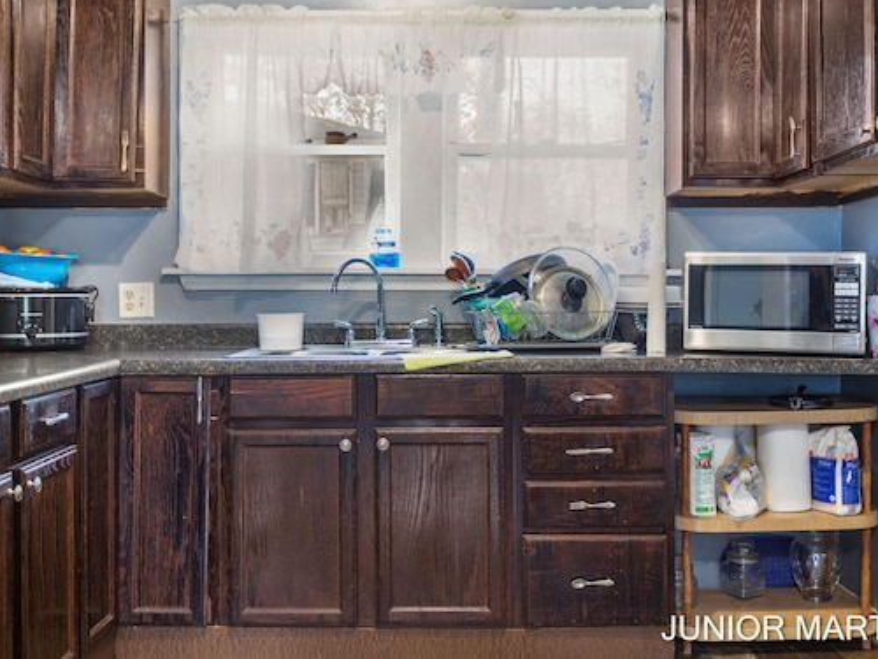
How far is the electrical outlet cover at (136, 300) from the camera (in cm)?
281.2
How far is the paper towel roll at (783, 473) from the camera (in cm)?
238.8
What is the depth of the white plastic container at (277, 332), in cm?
254.7
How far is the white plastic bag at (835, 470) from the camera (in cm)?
236.3
